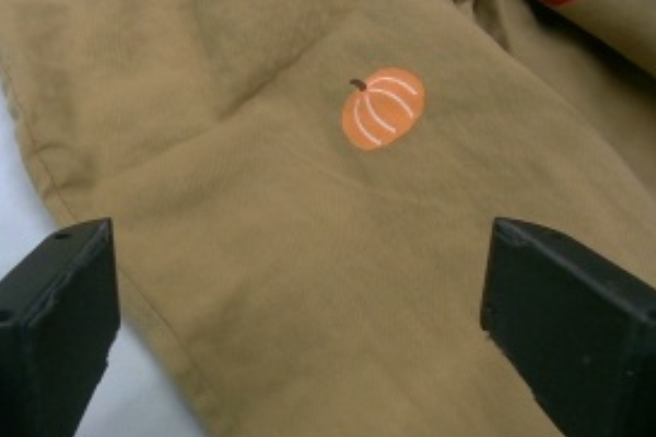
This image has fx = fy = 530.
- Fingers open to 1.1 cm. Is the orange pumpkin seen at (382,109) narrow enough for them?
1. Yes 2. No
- 2
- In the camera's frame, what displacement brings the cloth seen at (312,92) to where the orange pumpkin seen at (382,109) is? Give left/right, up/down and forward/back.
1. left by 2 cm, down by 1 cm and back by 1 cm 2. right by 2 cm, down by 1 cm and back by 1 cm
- 2
